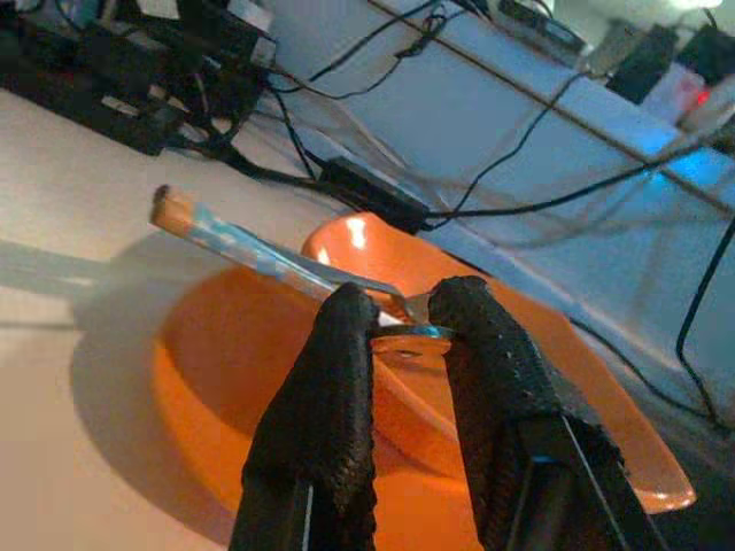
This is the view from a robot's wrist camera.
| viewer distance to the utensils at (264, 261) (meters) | 0.140 |
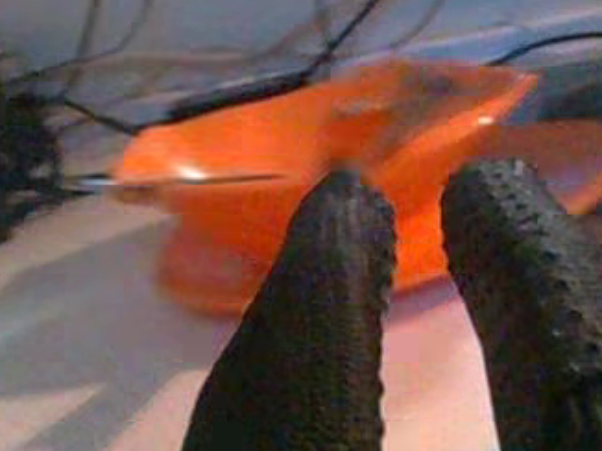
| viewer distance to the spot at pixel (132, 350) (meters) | 0.321 |
